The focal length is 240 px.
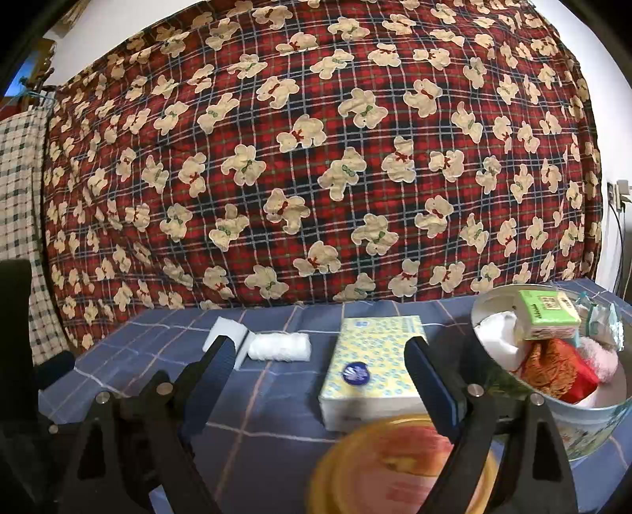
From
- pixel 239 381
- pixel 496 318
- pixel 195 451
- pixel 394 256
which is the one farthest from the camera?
pixel 394 256

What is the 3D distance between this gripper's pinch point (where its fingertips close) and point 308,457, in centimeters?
11.5

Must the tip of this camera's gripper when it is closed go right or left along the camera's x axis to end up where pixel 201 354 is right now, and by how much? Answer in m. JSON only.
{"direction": "left", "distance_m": 0.168}

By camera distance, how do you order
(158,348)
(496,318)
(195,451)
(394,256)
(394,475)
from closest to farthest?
1. (394,475)
2. (195,451)
3. (496,318)
4. (158,348)
5. (394,256)

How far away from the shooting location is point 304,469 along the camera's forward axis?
141 mm

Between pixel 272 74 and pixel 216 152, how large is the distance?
17.0 cm

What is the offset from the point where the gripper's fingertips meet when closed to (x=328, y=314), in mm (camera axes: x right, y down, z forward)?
(15, 33, 267)

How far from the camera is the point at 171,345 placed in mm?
319

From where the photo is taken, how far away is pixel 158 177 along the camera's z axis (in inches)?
14.02

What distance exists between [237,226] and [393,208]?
256 mm

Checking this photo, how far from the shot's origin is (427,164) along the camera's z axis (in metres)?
0.34

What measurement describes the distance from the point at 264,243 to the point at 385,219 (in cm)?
20.1

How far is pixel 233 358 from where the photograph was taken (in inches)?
4.29

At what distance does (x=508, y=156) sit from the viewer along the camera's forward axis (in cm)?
32.8

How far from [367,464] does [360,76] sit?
0.47 metres

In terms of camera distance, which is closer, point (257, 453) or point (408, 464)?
point (408, 464)

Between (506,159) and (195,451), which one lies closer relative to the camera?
(195,451)

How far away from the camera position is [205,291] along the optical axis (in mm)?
447

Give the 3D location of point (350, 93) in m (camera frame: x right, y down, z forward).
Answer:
(0.049, -0.279, 0.303)

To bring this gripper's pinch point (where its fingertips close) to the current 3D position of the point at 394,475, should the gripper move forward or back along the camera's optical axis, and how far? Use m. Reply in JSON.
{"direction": "back", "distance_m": 0.038}

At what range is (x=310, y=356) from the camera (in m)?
0.29

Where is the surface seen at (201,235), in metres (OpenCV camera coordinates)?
(-0.207, -0.064, 0.389)

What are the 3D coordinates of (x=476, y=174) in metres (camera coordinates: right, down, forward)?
(0.281, -0.173, 0.341)

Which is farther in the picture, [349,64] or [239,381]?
[349,64]

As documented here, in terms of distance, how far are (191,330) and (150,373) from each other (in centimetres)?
12.6

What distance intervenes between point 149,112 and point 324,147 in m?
0.38

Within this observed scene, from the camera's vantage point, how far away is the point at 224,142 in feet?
1.10
